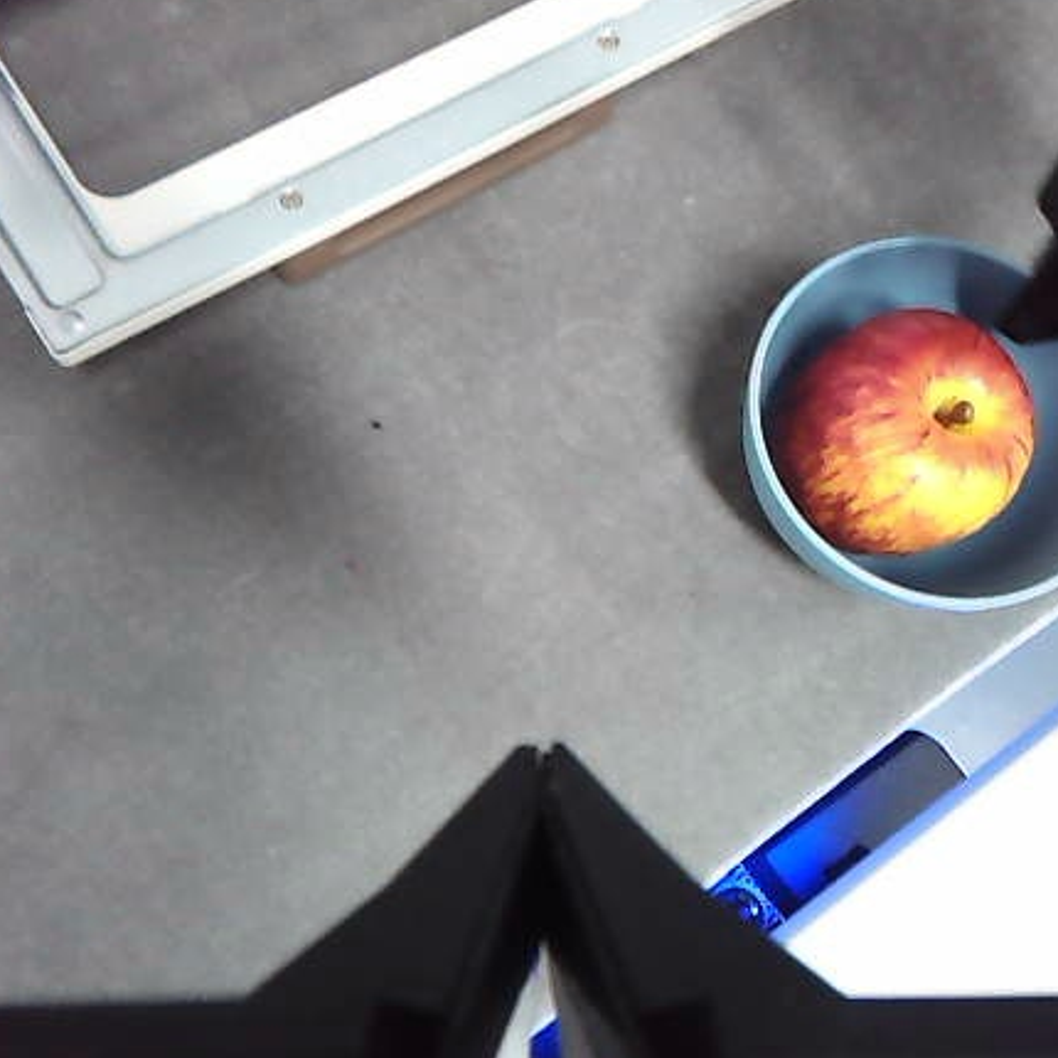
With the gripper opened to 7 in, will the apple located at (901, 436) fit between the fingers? Yep
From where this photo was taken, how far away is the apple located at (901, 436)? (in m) The depth is 0.33 m.
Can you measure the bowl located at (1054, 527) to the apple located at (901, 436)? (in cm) Estimated: 7 cm.
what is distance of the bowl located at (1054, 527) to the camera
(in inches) Roughly 14 in from the viewpoint.
